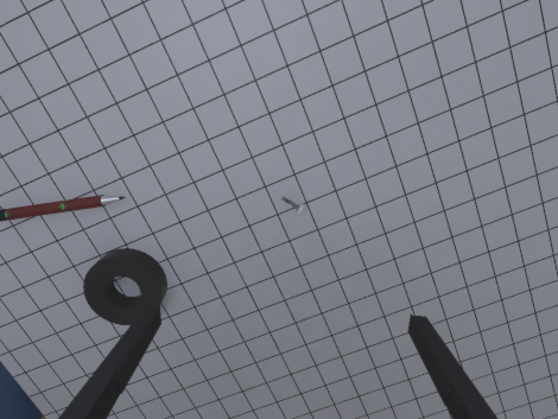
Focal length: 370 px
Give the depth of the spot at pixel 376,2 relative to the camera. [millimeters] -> Estimated at 281 millimeters.
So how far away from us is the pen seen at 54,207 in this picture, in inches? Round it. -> Roughly 12 inches.
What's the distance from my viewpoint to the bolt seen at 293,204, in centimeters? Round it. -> Approximately 32 centimeters.
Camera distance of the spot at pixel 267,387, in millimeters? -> Depth: 388 millimeters.
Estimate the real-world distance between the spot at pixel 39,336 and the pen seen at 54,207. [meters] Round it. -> About 0.15 meters, straight-line.
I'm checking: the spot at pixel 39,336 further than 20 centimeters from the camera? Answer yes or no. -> yes
